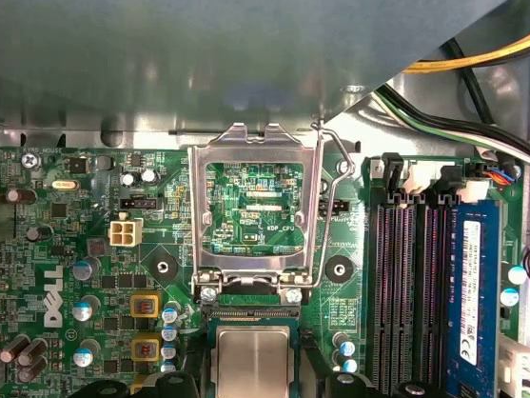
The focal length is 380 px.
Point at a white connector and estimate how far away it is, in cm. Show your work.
Location: (123, 233)
Endpoints: (125, 220), (125, 247)
Span in the image = 247 - 220 = 27 px
Actual span ≈ 1.0 cm
Distance from the camera = focal length × actual span / span in the image = 380 × 1.0 / 27 = 14.1 cm
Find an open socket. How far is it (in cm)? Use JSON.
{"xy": [252, 313], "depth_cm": 15.3}
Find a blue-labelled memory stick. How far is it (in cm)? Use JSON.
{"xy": [472, 291], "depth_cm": 14.1}
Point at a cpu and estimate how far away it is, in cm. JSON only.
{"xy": [252, 365], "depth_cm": 15.0}
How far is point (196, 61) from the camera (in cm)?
7.6
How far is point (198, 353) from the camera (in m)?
0.136
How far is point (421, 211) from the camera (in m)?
0.156
